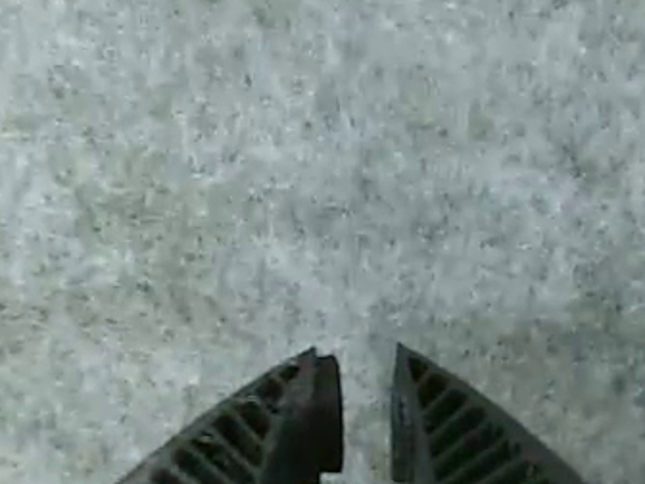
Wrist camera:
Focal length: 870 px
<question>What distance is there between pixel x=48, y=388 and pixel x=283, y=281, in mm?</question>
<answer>42 mm</answer>
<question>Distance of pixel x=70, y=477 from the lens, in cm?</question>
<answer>14 cm</answer>
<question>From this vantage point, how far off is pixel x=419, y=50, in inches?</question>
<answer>6 in</answer>
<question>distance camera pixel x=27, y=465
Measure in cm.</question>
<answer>14 cm</answer>
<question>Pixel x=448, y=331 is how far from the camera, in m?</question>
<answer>0.14 m</answer>
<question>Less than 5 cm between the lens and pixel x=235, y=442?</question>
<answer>nope</answer>
